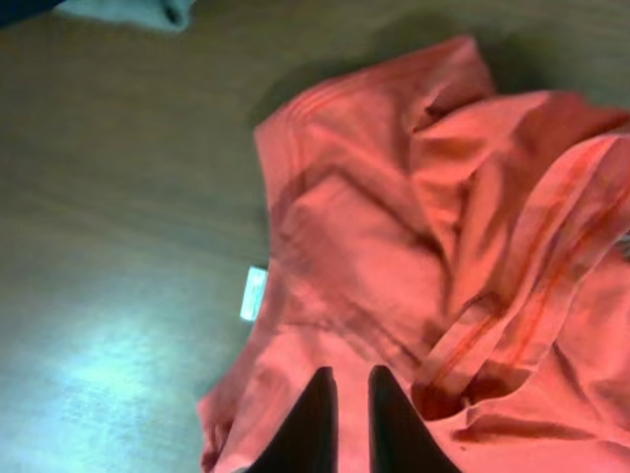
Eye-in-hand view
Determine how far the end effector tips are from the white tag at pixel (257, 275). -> Around 175 mm to the white tag at pixel (257, 275).
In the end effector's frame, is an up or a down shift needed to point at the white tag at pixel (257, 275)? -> In the gripper frame, the vertical direction toward the white tag at pixel (257, 275) is down.
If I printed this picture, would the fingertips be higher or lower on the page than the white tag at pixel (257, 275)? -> The fingertips are lower in the picture.
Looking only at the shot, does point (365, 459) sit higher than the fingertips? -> No.
